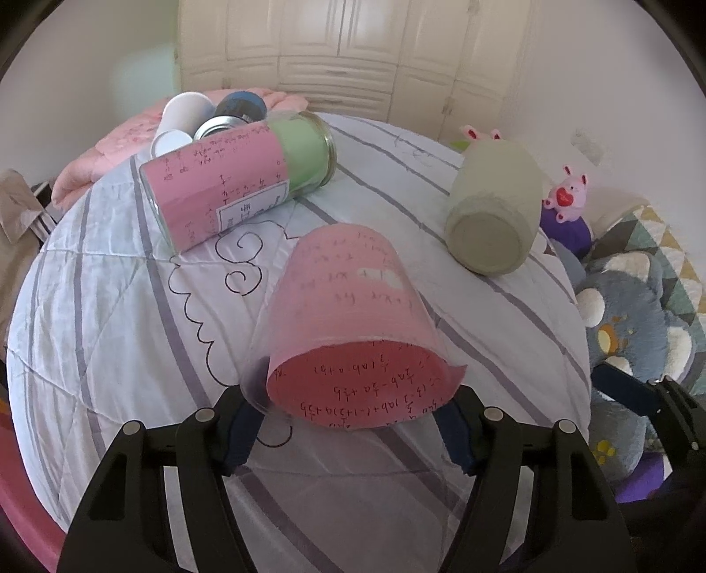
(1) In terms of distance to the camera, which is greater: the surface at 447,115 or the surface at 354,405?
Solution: the surface at 447,115
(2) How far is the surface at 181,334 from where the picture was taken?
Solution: 123 millimeters
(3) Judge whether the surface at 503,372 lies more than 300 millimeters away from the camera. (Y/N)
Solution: N
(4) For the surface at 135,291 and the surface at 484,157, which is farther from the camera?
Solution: the surface at 484,157
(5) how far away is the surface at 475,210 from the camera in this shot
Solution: 146 millimeters
